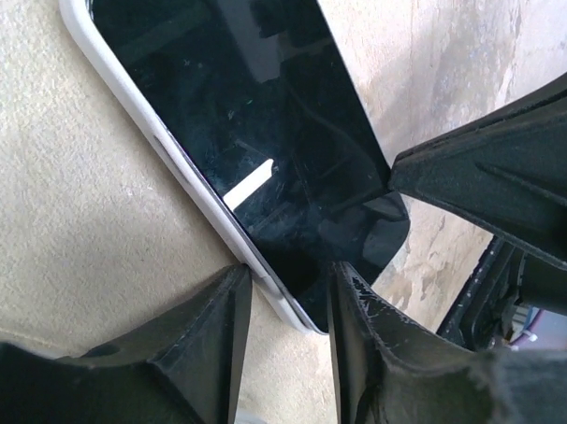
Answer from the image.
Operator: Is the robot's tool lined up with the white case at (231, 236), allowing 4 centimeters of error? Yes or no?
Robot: Yes.
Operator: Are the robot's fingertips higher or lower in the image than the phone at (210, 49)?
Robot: The robot's fingertips are lower in the image.
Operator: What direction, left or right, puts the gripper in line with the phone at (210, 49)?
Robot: To center on the phone at (210, 49), the arm must translate left.
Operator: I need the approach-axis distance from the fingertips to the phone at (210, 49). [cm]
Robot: The fingertips would come level with the phone at (210, 49) after a forward move of 3.1 centimeters.
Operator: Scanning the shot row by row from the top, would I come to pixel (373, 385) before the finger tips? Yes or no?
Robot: No.
